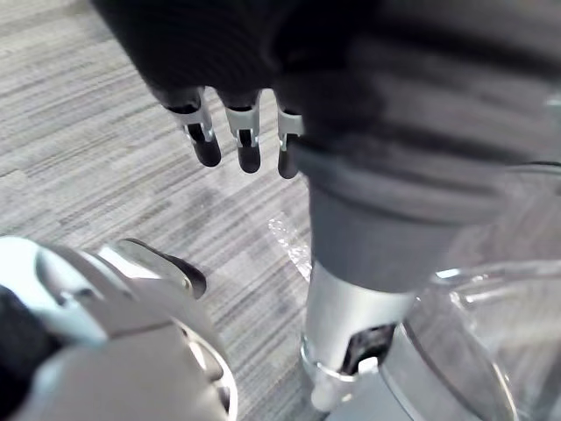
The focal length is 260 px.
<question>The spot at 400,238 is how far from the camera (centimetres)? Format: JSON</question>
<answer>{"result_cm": 6.2}</answer>
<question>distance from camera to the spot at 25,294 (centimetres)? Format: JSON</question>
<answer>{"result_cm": 10.2}</answer>
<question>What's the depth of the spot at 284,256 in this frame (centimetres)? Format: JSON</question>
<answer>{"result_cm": 60.7}</answer>
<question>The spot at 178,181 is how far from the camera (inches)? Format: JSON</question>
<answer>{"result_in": 22.1}</answer>
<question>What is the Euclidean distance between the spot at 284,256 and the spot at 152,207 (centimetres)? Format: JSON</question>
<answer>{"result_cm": 29.7}</answer>
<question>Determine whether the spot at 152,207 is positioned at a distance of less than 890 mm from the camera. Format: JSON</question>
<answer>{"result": true}</answer>
